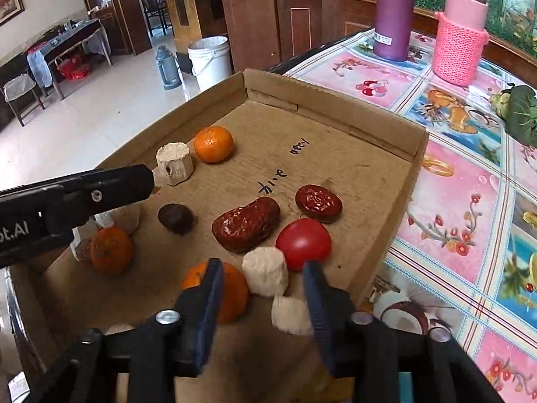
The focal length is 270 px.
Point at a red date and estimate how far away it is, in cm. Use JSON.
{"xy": [315, 200], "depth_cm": 17.3}
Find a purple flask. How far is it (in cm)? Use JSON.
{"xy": [388, 44], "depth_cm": 35.0}
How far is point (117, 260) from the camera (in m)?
0.154
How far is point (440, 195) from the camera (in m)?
0.188
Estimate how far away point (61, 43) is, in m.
2.178
